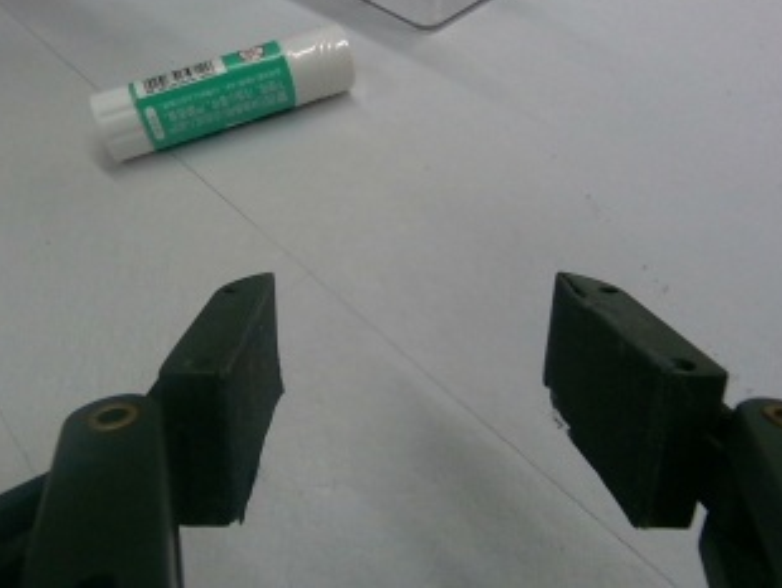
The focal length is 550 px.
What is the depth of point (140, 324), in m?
0.168
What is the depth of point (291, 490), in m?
0.137
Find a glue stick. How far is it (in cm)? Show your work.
Position in the image: (223, 92)
Edge pixels: (101, 130), (349, 52)
Size in the image = √((349 − 101)² + (130 − 52)²) = 260 px
Actual size ≈ 9.5 cm
Depth = focal length × actual size ÷ size in the image = 550 × 9.5 ÷ 260 = 20.1 cm
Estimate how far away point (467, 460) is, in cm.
13.9
